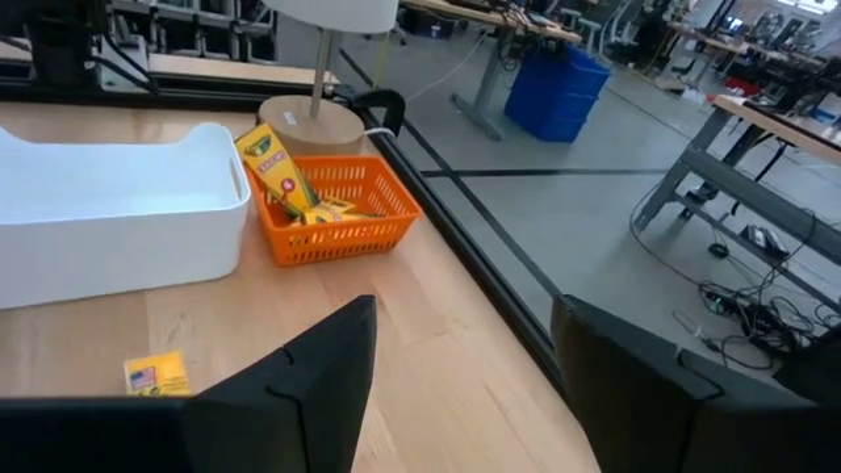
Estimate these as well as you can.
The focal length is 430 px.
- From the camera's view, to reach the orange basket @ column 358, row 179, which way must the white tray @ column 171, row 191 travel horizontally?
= right
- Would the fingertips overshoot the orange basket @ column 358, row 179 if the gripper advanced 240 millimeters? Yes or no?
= no
